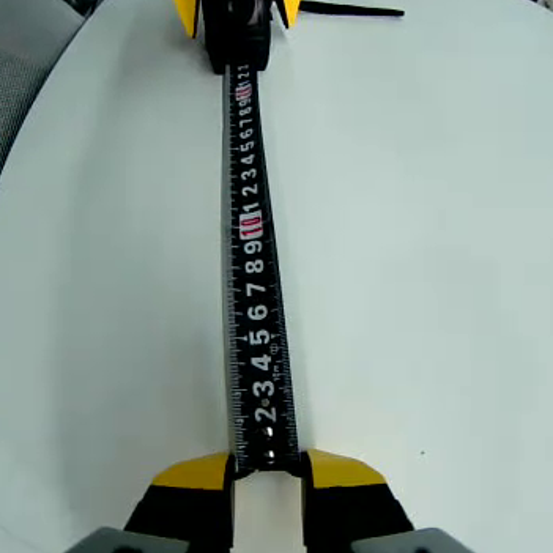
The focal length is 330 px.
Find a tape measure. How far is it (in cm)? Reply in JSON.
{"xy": [260, 396], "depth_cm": 12.5}
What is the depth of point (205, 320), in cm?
14.3
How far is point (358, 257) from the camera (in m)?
0.150
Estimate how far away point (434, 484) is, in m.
0.118
